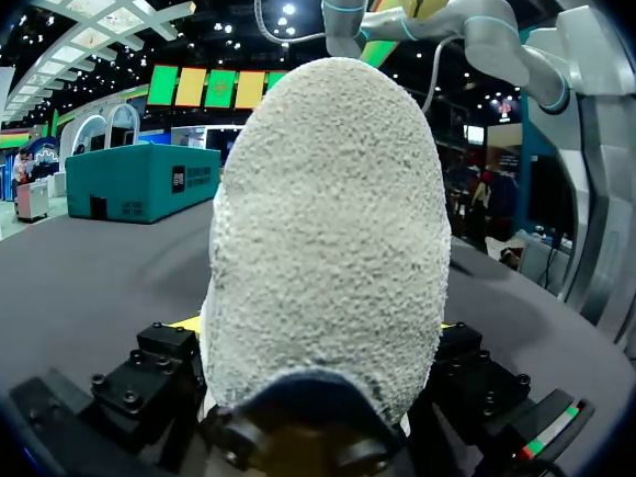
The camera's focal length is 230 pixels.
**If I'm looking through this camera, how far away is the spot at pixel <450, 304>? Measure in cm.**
19.1 centimetres

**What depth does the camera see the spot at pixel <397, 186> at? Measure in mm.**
54 millimetres

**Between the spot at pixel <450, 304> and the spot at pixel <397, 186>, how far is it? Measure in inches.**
7.5 inches

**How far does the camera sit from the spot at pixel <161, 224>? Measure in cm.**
34.2 centimetres

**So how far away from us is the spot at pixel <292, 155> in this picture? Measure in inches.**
2.1 inches

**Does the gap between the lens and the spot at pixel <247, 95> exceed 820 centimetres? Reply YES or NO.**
NO

